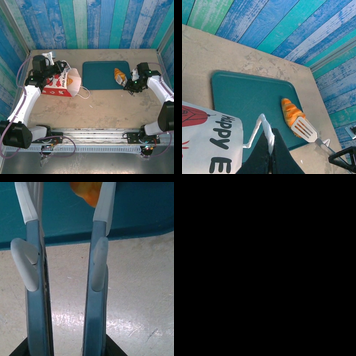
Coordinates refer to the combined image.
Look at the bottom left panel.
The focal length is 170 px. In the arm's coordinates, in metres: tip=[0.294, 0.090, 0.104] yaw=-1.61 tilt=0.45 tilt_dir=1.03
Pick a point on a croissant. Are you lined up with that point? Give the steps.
Croissant: at (84, 193)
Going straight down, the gripper lands at: (67, 342)
Error right in the picture ≈ -0.014 m (measured parallel to the ground, though from here the point appears right of the landing spot)
Error up in the picture ≈ 0.092 m
Picture right, in the arm's axes = (cos(yaw), sin(yaw)) = (cos(-1.61), sin(-1.61)) = (-0.039, -0.999)
Picture up, in the arm's axes = (-sin(yaw), cos(yaw)) = (0.999, -0.039)
Move = error right × picture right + error up × picture up = -0.014 × (-0.039, -0.999) + 0.092 × (0.999, -0.039) = (0.092, 0.010) m
Goal = tip + move = (0.294, 0.090) + (0.092, 0.010) = (0.386, 0.100) m
Distance to move = √(0.092² + 0.010²) = 0.093 m
Lined up (within 0.02 m)? 0.093 ≥ 0.02, so no
